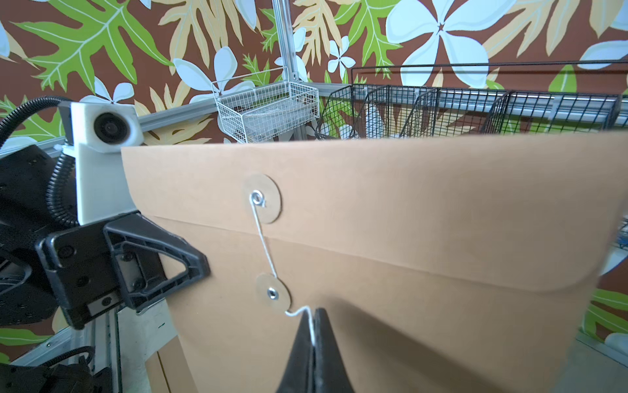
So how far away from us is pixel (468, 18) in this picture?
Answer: 0.374 meters
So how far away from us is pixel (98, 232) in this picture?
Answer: 0.153 meters
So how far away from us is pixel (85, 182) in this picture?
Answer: 0.159 meters
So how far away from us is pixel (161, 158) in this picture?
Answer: 0.134 meters
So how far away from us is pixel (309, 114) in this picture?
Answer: 0.688 meters
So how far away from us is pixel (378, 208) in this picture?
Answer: 0.078 meters
